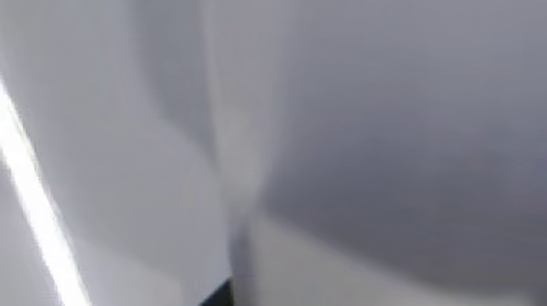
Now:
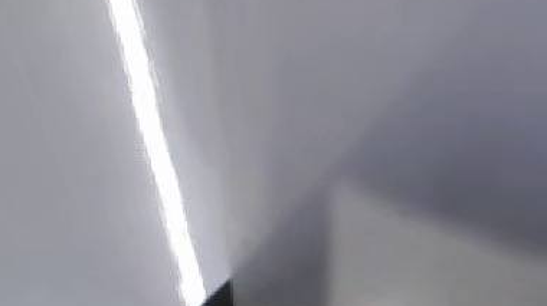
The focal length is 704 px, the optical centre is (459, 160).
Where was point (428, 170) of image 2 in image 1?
out of view
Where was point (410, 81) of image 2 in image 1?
out of view
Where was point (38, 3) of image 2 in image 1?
out of view
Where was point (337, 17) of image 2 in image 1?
out of view
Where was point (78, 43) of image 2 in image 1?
out of view
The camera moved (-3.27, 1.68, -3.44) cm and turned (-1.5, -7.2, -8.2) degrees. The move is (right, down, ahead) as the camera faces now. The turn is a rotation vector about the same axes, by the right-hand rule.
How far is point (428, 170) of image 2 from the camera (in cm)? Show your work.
In image 1: out of view, so can't triangulate
Estimated depth ≈ 8.8 cm
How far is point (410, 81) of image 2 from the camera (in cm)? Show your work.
In image 1: out of view, so can't triangulate
Estimated depth ≈ 8.5 cm
